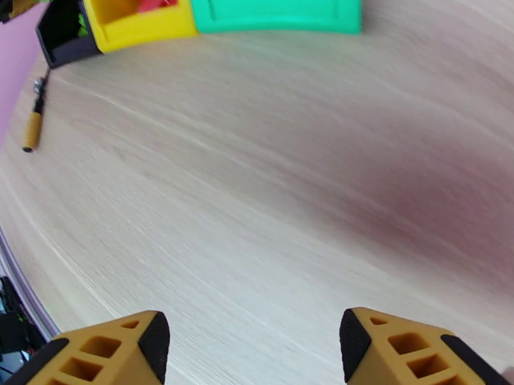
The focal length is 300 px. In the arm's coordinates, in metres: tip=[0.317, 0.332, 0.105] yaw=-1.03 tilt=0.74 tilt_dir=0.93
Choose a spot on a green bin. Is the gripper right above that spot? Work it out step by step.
Green bin: pixel (276, 17)
Where the gripper would land: (303, 284)
Gap right in the image ≈ -0.001 m
Gap up in the image ≈ 0.171 m
Image right, in the arm's axes = (cos(yaw), sin(yaw)) = (cos(-1.03), sin(-1.03)) = (0.515, -0.857)
Image up, in the arm's axes = (-sin(yaw), cos(yaw)) = (0.857, 0.515)
Move = gap right × image right + gap up × image up = -0.001 × (0.515, -0.857) + 0.171 × (0.857, 0.515) = (0.146, 0.089) m
Goal = tip + move = (0.317, 0.332) + (0.146, 0.089) = (0.463, 0.421) m
Distance to move = √(0.146² + 0.089²) = 0.171 m
Lined up (within 0.02 m)? 0.171 ≥ 0.02, so no
